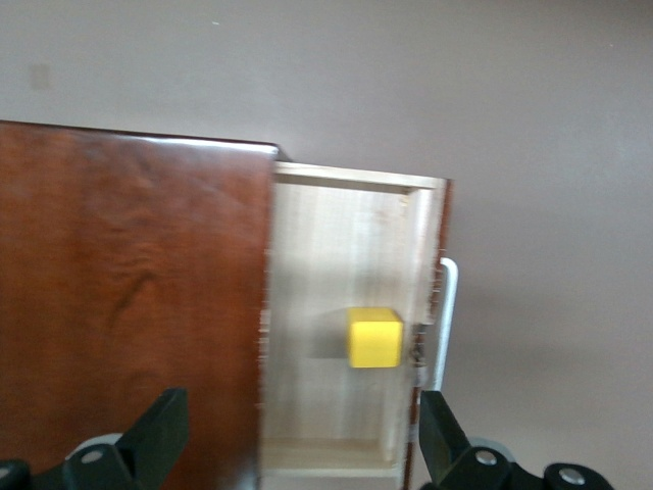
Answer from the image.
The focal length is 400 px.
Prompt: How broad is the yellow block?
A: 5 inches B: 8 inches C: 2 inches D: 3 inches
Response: C

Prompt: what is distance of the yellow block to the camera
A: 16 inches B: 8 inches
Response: A

